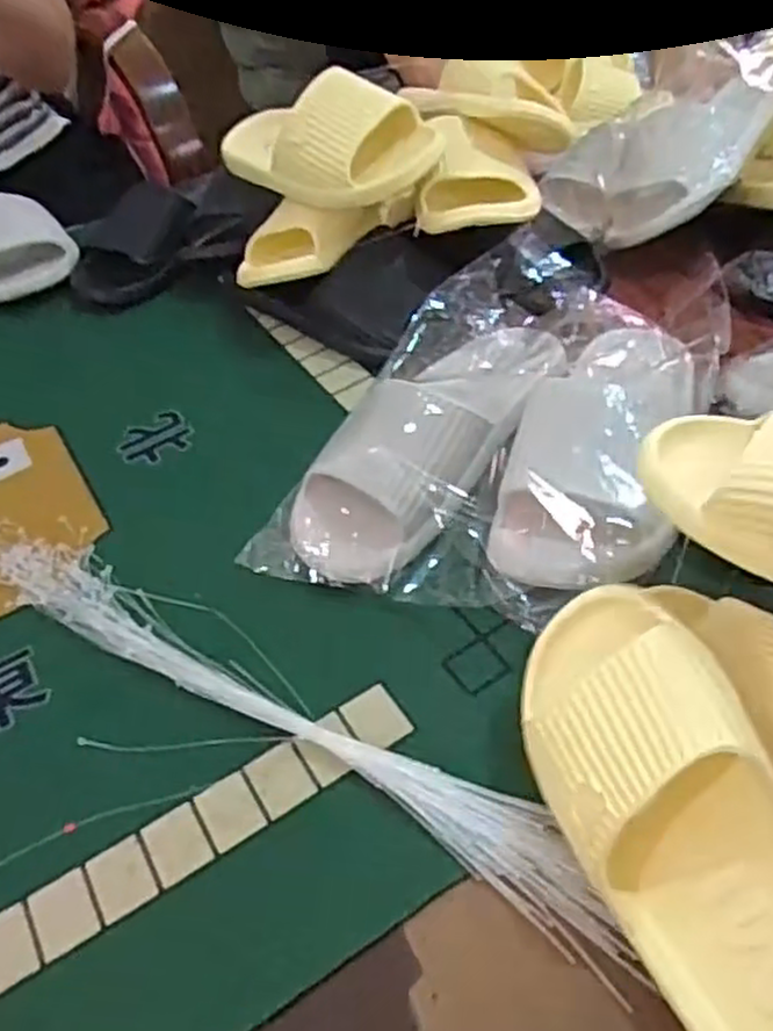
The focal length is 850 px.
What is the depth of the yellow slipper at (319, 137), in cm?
71.9
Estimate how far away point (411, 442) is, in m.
0.582
